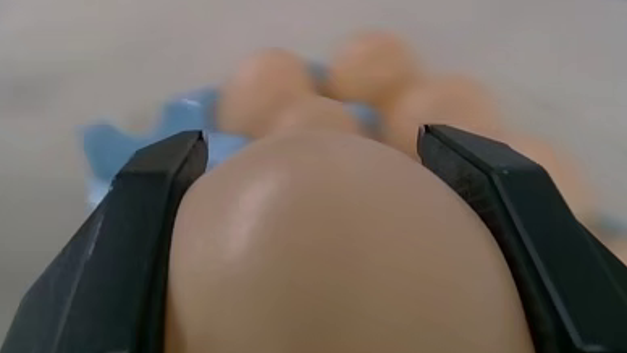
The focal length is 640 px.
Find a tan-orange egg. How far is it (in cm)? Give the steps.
Pixel: (270, 78)
Opposite edges: (219, 127), (300, 58)
Apparent size = √((300 - 219)² + (127 - 58)²) = 106 px
Real size ≈ 4.5 cm
Depth = focal length · real size / apparent size = 640 · 4.5 / 106 = 27.2 cm
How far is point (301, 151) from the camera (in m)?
0.07
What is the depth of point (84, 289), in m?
0.06
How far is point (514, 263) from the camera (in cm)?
6.7
